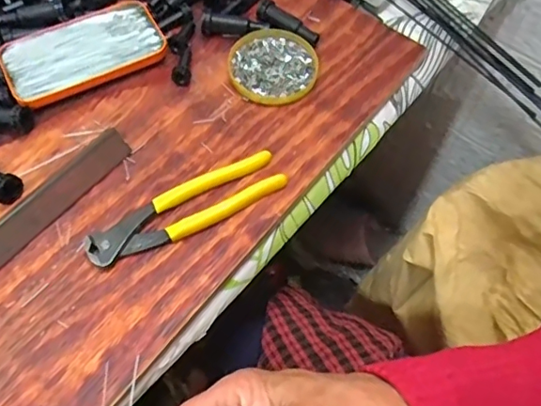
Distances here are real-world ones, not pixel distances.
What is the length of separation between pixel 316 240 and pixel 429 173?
1.009ft

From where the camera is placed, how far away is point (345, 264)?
1.240m

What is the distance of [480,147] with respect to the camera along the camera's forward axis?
0.907m

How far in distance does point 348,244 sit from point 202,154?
81.8 cm

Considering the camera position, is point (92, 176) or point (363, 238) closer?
point (92, 176)

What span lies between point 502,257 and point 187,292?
47.2 cm

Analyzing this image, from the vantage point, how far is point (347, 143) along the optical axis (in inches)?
19.23

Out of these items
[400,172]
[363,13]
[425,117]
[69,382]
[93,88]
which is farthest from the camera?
[400,172]

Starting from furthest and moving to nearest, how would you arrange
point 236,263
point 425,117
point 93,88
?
point 425,117
point 93,88
point 236,263

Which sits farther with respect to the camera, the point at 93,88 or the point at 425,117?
the point at 425,117

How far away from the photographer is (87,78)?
0.500m

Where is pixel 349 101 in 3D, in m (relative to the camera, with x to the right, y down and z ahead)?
(0.074, -0.095, 0.509)

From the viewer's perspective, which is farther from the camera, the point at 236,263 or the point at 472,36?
the point at 472,36

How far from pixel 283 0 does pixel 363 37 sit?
9.7 centimetres

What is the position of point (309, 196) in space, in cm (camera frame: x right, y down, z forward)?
(3.5, -0.6, 49.2)

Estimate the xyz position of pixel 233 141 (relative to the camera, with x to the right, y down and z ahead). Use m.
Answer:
(-0.033, -0.055, 0.483)

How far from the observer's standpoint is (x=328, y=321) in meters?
0.612

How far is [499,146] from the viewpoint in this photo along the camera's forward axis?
0.879 meters

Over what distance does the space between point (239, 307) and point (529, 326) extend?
2.123 feet

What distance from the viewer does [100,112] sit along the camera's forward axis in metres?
0.496

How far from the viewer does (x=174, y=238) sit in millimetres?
428

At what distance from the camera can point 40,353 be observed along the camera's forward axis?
0.389 metres

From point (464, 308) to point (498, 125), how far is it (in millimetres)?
312
